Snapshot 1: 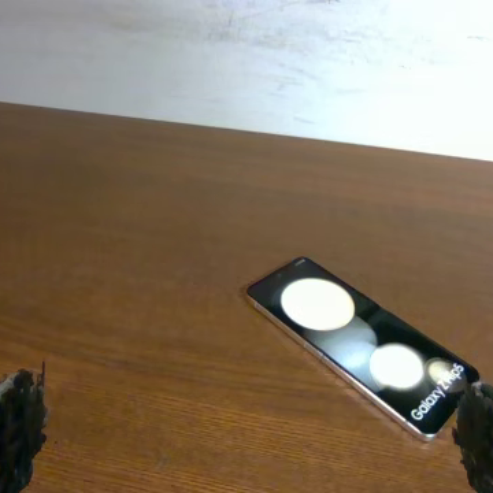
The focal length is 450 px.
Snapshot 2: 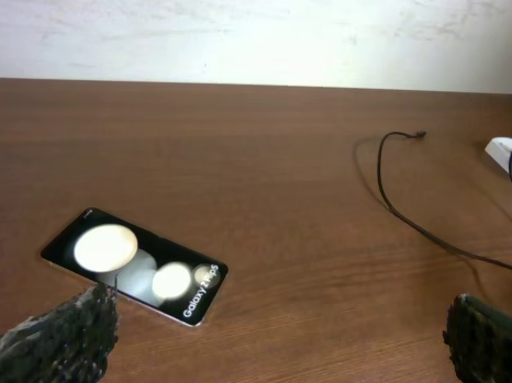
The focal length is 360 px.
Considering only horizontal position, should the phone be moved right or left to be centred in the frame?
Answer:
right
